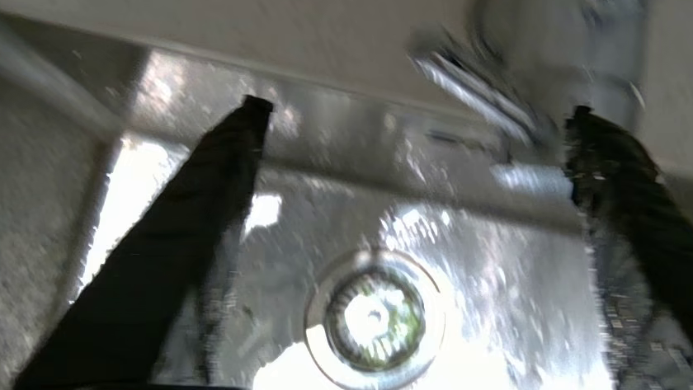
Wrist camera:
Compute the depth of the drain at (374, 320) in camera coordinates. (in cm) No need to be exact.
46cm.
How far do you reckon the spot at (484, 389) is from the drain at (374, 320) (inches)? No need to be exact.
4in.
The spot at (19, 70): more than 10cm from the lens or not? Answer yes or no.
Yes.
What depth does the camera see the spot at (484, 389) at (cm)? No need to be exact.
46cm.
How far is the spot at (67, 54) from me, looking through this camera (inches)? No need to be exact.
11in.
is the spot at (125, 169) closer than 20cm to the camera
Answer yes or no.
No.
